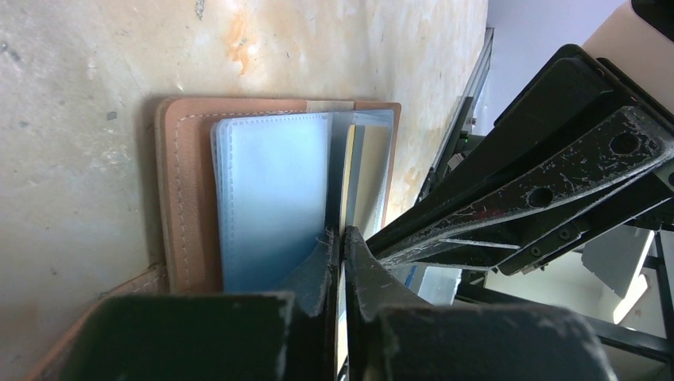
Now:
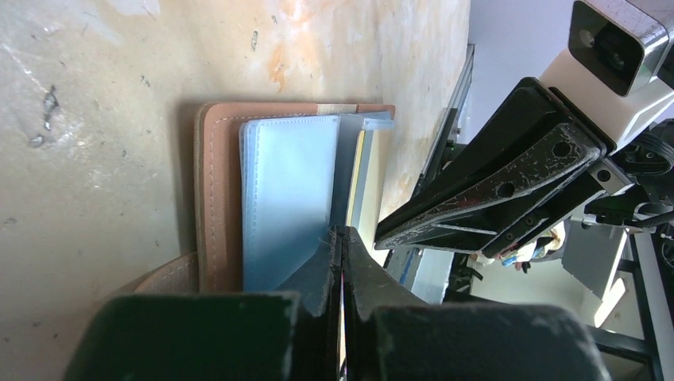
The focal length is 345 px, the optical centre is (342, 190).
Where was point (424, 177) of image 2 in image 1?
[434, 171]
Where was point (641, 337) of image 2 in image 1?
[663, 336]
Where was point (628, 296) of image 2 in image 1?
[650, 293]
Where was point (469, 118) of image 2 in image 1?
[486, 107]
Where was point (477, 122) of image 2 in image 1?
[494, 112]
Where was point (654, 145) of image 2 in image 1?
out of view
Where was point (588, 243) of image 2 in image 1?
[611, 240]
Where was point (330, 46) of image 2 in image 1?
[313, 19]
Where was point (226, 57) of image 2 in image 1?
[156, 26]
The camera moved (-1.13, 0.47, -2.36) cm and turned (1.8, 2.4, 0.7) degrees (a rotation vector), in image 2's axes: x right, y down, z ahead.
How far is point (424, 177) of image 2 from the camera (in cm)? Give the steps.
Match in image 1: (434, 171)
Lens distortion: small
Corrected for the turn = (434, 171) rotated by (-1.8, -2.4, -0.7) degrees = (418, 181)
Disparity in x = 418 − 424 = -6 px, too small to triangulate
Estimated depth ≈ 39.8 cm
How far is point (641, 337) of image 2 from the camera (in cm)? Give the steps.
Match in image 1: (663, 336)
Lens distortion: small
Corrected for the turn = (663, 336) rotated by (-1.8, -2.4, -0.7) degrees = (643, 339)
Disparity in x = 643 − 641 = 2 px, too small to triangulate
Estimated depth ≈ 376.7 cm
